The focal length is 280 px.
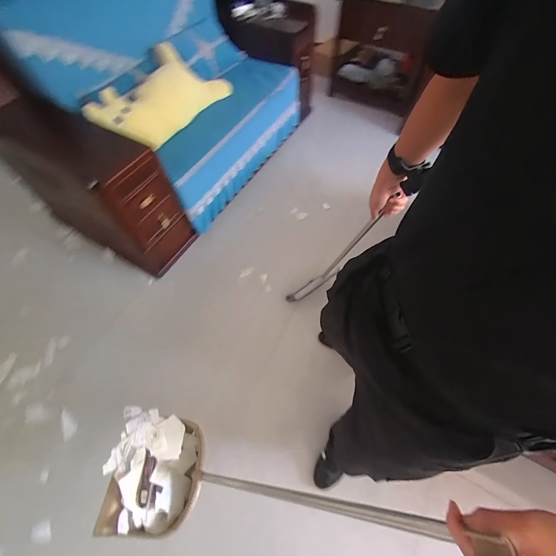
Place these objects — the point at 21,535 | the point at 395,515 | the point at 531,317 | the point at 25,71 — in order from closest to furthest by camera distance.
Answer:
1. the point at 531,317
2. the point at 395,515
3. the point at 21,535
4. the point at 25,71

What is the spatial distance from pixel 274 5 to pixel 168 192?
4.373 feet

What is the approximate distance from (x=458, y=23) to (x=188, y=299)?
5.185ft

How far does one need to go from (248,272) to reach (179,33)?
1.394 m

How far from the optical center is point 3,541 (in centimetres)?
106.4

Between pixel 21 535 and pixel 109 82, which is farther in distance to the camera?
pixel 109 82

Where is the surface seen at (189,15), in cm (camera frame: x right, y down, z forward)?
(-49.3, -146.1, 153.8)

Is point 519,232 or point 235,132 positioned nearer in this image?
point 519,232

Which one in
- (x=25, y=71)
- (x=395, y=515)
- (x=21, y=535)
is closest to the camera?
(x=395, y=515)

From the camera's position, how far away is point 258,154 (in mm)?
1758

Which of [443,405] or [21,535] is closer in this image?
[443,405]

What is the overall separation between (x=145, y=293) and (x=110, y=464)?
97.2 centimetres

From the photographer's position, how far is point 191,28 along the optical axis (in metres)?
1.574

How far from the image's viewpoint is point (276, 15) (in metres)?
1.625

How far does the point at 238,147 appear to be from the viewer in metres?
1.572

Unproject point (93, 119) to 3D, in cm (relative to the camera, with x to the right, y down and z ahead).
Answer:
(-85.8, -73.8, 128.7)

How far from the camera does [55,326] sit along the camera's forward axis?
1.364m

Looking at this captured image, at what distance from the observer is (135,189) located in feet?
3.846

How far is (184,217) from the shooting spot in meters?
1.499

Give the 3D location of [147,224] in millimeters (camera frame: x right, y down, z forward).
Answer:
(-628, -257, 1334)

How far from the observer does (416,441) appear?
0.390m

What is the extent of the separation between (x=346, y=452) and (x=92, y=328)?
1376 millimetres

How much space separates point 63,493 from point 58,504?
0.124 ft
